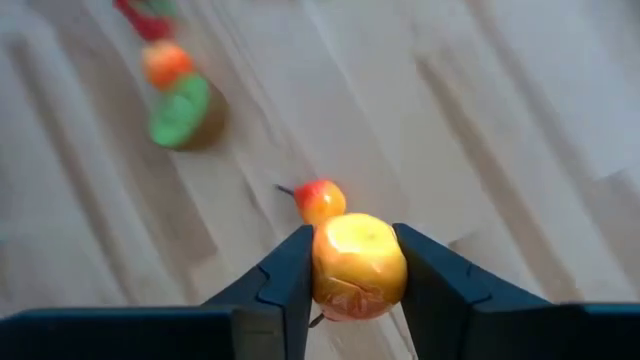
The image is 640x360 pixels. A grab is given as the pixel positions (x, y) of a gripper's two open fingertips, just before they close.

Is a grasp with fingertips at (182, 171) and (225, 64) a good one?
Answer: Yes

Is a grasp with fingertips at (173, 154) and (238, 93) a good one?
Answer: Yes

